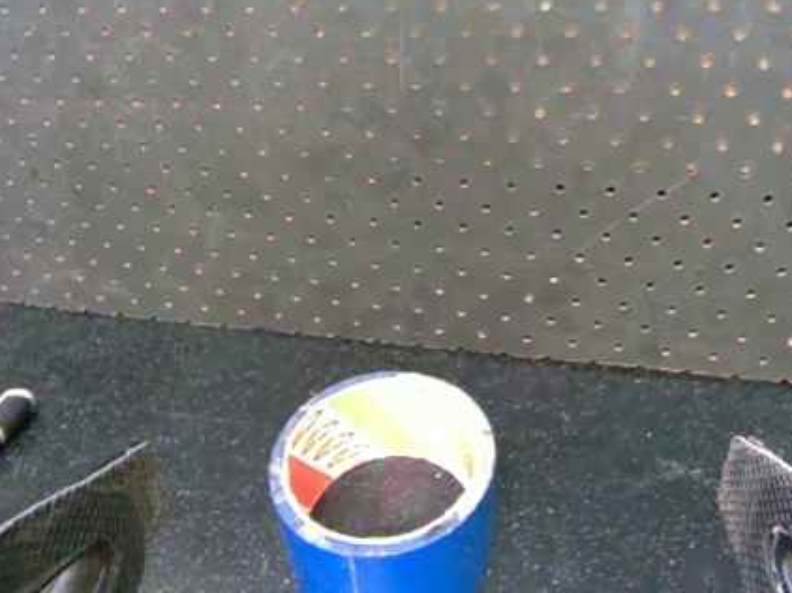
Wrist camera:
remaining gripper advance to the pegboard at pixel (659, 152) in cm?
22.6

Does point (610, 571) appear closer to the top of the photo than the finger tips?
no

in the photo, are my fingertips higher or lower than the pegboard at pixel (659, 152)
lower

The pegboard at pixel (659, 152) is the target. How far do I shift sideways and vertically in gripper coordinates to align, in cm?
right 10.5 / down 2.4

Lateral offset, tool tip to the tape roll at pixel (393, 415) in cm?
left 2.6

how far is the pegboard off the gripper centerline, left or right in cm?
right 10.5

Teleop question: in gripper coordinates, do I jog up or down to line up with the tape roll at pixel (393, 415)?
down

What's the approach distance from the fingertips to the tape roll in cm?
14.8

